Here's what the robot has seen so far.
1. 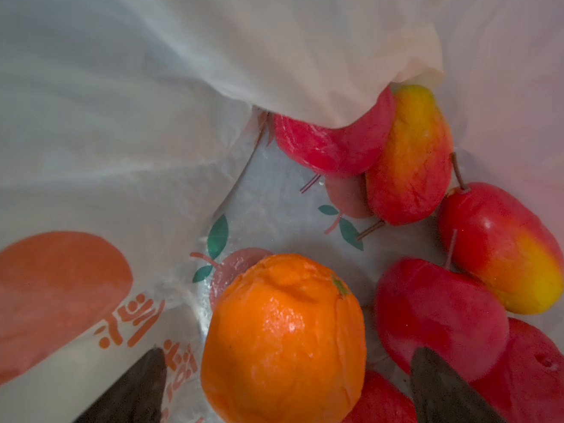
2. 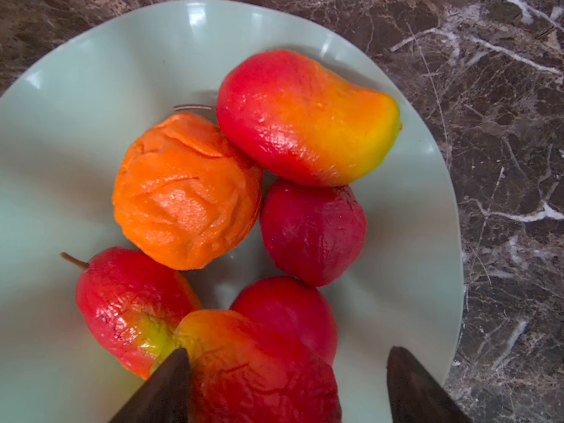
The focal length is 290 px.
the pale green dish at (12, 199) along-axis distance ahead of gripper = 5 centimeters
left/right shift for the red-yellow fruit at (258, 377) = 1 centimeter to the left
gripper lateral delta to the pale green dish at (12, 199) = 12 centimeters to the left
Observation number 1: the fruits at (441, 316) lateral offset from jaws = 7 centimeters to the right
